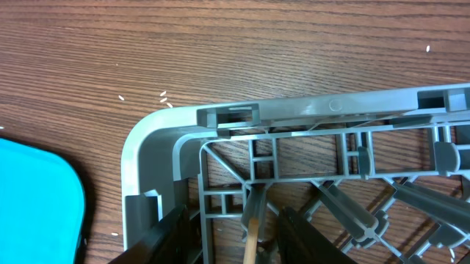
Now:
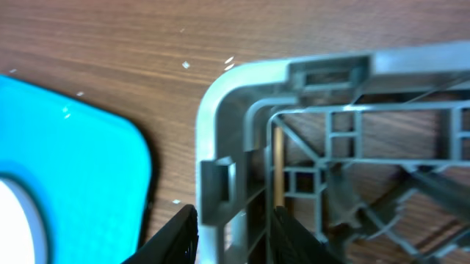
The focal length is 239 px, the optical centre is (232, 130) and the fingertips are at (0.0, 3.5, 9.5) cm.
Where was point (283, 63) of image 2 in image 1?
[194, 109]
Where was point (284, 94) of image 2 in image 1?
[204, 129]
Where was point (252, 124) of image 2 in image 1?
[179, 156]
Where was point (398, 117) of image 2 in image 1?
[307, 141]
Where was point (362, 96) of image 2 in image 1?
[271, 128]
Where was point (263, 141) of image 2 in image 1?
[194, 168]
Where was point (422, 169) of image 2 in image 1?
[326, 183]
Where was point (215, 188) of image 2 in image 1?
[144, 218]
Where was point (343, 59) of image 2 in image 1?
[242, 105]
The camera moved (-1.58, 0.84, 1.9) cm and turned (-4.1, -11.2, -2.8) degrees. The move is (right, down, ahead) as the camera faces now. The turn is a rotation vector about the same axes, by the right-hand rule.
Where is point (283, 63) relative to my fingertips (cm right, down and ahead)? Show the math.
Match in image 1: (194, 109)
Lens distortion: small
With the camera's turn undone = (194, 109) rotated by (4.1, 11.2, 2.8) degrees = (242, 91)
Parallax in x = 242 - 283 = -41 px
Pixels from centre = 242 - 232 = 10 px
Depth = (focal length * move right - pixels from centre * move ahead) / parallax = (239 * (-1.58) - 10 * 1.9) / (-41) = (-377.62 - 19) / (-41) = -396.62 / (-41) = 9.7 cm
Right of the camera = (x - centre x) * depth / focal length = (283 - 232) * 9.7 / 239 = 2.1 cm
Down from the camera = (y - centre y) * depth / focal length = (63 - 130) * 9.7 / 239 = -2.7 cm
From the fingertips = (right, down, depth) - fingertips = (2.1, -2.7, 9.7) - (0.0, 3.5, 9.5) = (2.1, -6.2, 0.2) cm
Would the fingertips close on that exact spot? no
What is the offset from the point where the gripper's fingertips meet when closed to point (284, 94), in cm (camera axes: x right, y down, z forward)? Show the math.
Match in image 1: (204, 129)
Lens distortion: small
With the camera's turn undone = (204, 129) rotated by (4.1, 11.2, 2.8) degrees = (251, 112)
Parallax in x = 251 - 284 = -33 px
Pixels from centre = 251 - 232 = 19 px
Depth = (focal length * move right - pixels from centre * move ahead) / parallax = (239 * (-1.58) - 19 * 1.9) / (-33) = (-377.62 - 36.1) / (-33) = -413.72 / (-33) = 12.5 cm
Right of the camera = (x - centre x) * depth / focal length = (284 - 232) * 12.5 / 239 = 2.7 cm
Down from the camera = (y - centre y) * depth / focal length = (94 - 130) * 12.5 / 239 = -1.9 cm
From the fingertips = (right, down, depth) - fingertips = (2.7, -1.9, 12.5) - (0.0, 3.5, 9.5) = (2.7, -5.4, 3.0) cm
Would the fingertips close on that exact spot? no
